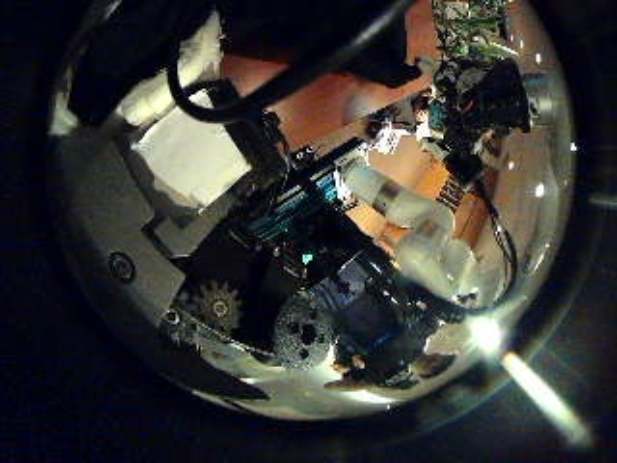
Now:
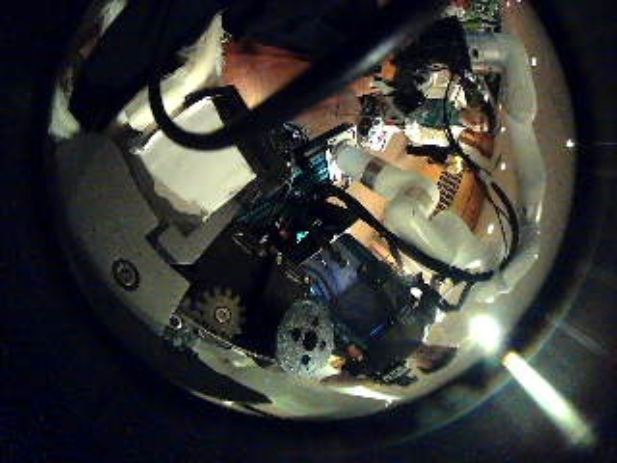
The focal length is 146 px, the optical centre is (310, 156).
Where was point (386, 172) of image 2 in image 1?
[401, 200]
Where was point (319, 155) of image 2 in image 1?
[326, 177]
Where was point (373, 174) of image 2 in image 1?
[386, 200]
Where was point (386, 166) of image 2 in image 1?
[401, 193]
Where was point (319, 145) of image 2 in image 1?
[326, 167]
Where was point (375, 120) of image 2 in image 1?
[383, 123]
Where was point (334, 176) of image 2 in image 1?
[343, 195]
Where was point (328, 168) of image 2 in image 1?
[336, 189]
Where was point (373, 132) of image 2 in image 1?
[381, 135]
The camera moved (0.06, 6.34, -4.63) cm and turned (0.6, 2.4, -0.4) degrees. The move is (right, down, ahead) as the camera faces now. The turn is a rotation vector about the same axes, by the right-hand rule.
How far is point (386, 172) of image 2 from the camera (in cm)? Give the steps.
Match in image 1: (401, 200)
Lens distortion: too large to triangulate
Estimated depth ~ 34.3 cm
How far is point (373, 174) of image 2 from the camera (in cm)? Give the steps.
Match in image 1: (386, 200)
Lens distortion: too large to triangulate
Estimated depth ~ 36.4 cm
